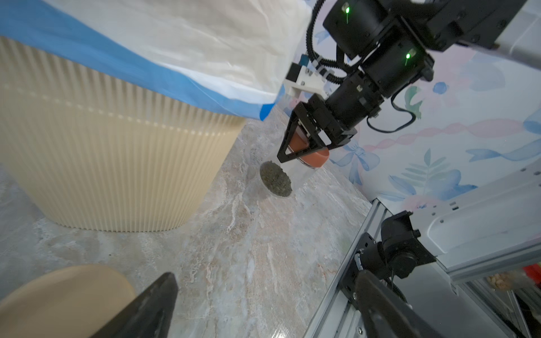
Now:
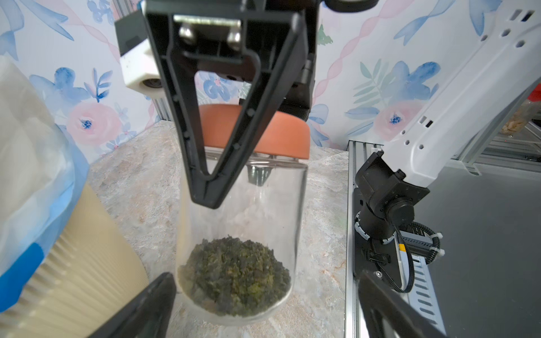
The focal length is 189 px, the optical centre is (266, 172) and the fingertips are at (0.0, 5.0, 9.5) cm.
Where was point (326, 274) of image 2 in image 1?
[320, 269]
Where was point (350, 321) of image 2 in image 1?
[322, 308]
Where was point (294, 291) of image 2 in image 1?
[294, 261]
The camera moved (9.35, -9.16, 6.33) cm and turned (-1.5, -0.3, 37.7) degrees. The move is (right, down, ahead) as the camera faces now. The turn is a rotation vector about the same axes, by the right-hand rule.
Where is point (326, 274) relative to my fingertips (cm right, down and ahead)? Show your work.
Match in image 1: (320, 269)
Lens distortion: small
With the camera's turn undone = (320, 269) rotated by (1.5, 0.3, -37.7) degrees = (367, 211)
Shift in y = 211 - 274 = -63 px
Pixels from centre = 211 - 172 = 39 px
Depth = (focal length * move down - pixels from centre * move ahead) / shift = (189 * (-9.16) - 39 * 6.33) / (-63) = (-1731.24 - 246.87) / (-63) = -1978.11 / (-63) = 31.4 cm
Right of the camera: about 9.9 cm
Down from the camera: about 15.9 cm
Offset = (right, down, depth) - fingertips = (9.9, 15.9, 31.4) - (0.0, 5.0, 9.5) = (9.9, 10.9, 21.9) cm
Would closing now pinch that exact spot? no
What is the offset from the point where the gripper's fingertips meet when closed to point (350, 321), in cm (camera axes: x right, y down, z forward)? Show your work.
Match in image 1: (322, 308)
Lens distortion: small
With the camera's turn undone = (322, 308) rotated by (1.5, 0.3, -37.7) degrees = (391, 240)
Shift in y = 240 - 321 = -81 px
Pixels from centre = 240 - 172 = 68 px
Depth = (focal length * move down - pixels from centre * move ahead) / shift = (189 * (-9.16) - 68 * 6.33) / (-81) = (-1731.24 - 430.44) / (-81) = -2161.68 / (-81) = 26.7 cm
Right of the camera: about 11.8 cm
Down from the camera: about 19.8 cm
Offset = (right, down, depth) - fingertips = (11.8, 19.8, 26.7) - (0.0, 5.0, 9.5) = (11.8, 14.8, 17.2) cm
Would closing now pinch that exact spot? no
